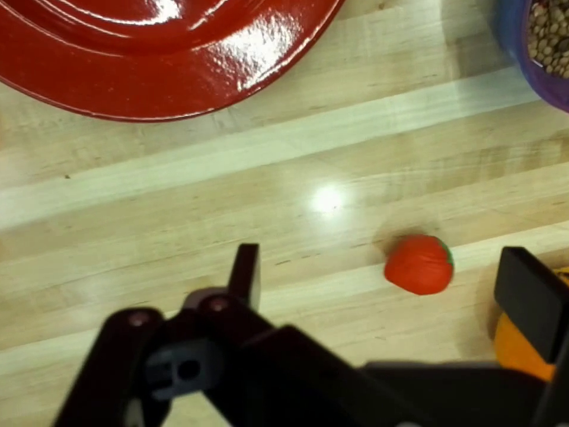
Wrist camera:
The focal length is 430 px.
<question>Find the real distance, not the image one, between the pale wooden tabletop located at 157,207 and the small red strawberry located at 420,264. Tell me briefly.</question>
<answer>Looks like 191 mm.</answer>
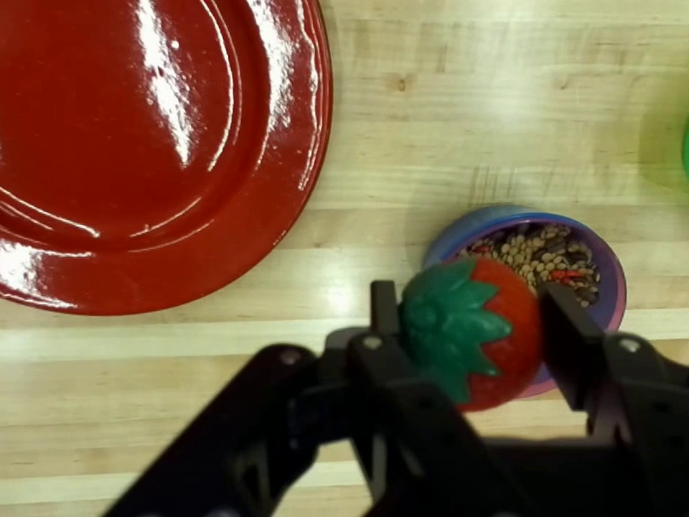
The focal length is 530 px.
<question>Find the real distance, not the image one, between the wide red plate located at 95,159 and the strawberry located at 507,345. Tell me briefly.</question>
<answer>Looks like 251 mm.</answer>
